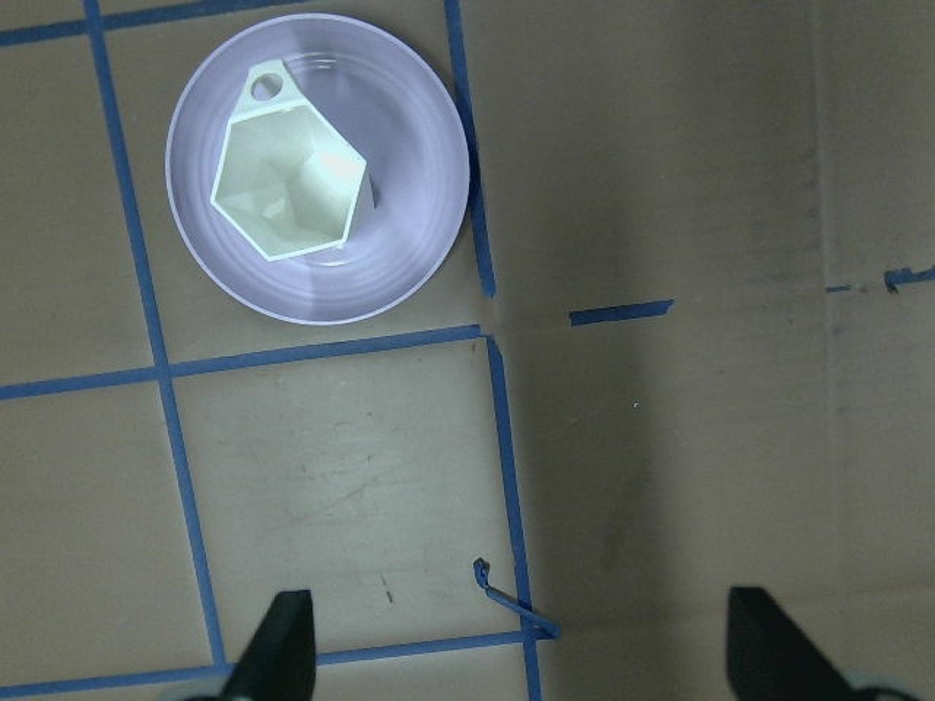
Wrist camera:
Q1. In this image, how far are the gripper's fingertips from the plate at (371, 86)?
A: 56.4cm
B: 38.4cm
C: 26.1cm
D: 82.9cm
A1. B

